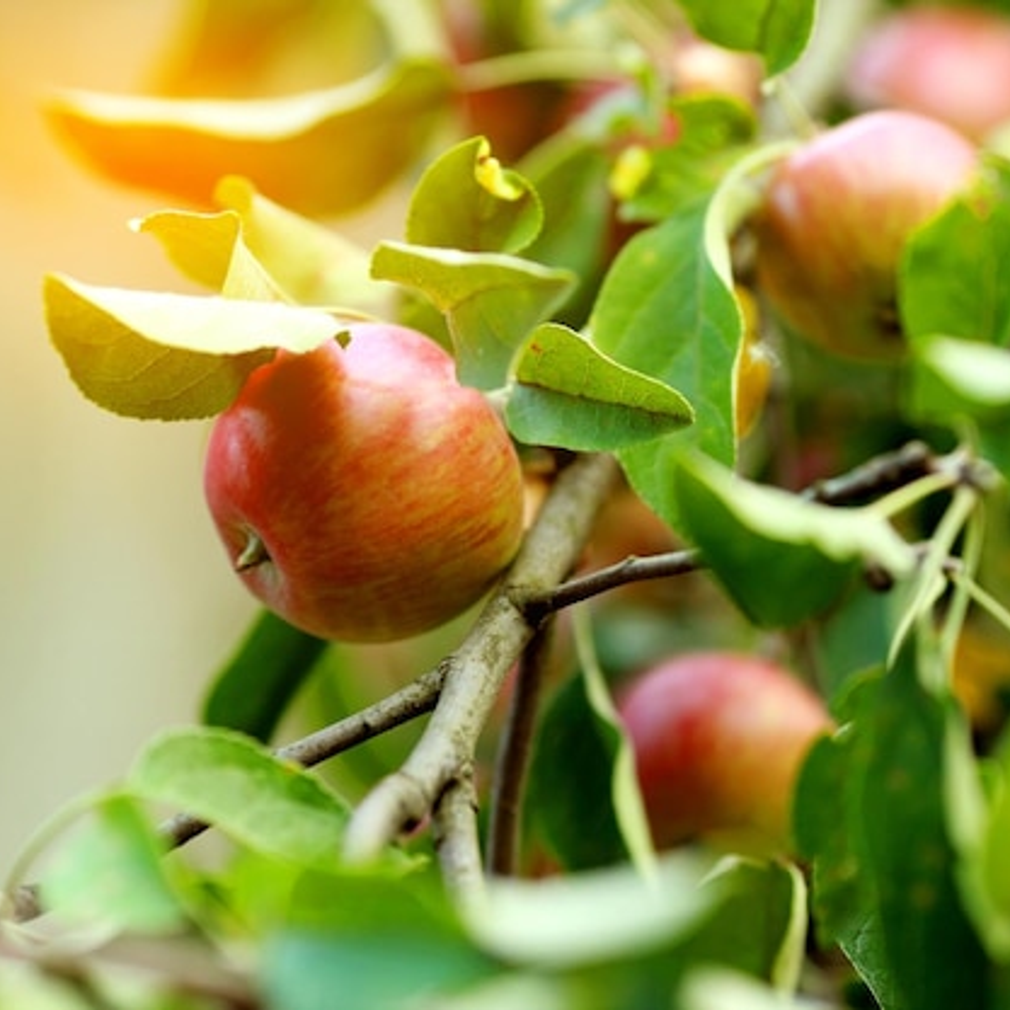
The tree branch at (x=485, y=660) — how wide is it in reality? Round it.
1 cm
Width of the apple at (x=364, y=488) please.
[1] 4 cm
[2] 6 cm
[2]
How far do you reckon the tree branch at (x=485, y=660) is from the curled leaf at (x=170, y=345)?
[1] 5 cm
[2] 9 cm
[2]
